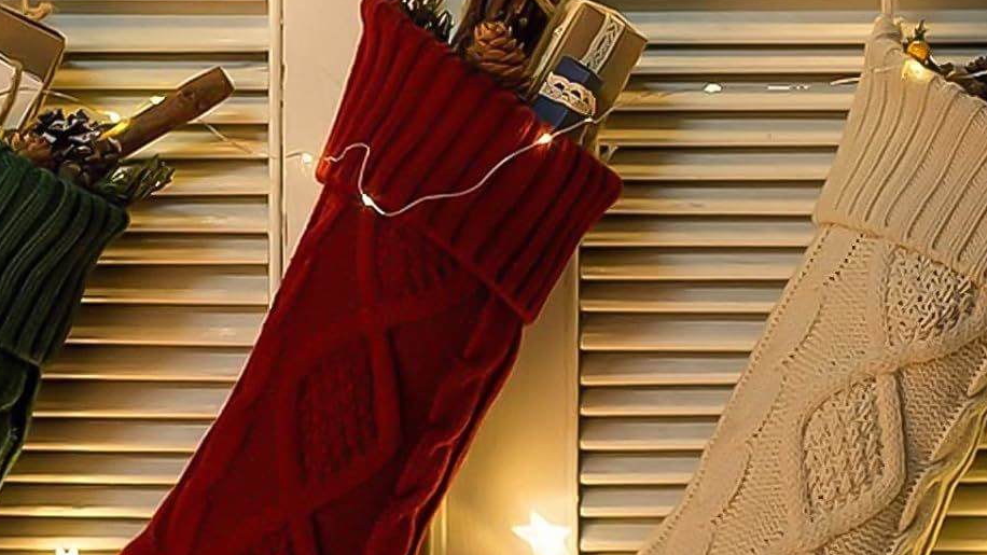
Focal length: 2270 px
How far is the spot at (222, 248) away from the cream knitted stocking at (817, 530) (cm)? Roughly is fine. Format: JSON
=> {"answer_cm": 31}
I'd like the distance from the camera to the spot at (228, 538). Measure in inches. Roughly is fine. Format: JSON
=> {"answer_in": 39}
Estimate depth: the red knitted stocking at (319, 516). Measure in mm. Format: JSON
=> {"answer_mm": 993}
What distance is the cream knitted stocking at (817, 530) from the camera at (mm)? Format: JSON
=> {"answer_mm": 980}
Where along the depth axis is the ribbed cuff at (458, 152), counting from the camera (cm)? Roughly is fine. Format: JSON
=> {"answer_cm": 98}
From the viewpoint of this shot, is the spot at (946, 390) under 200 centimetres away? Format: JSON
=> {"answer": true}
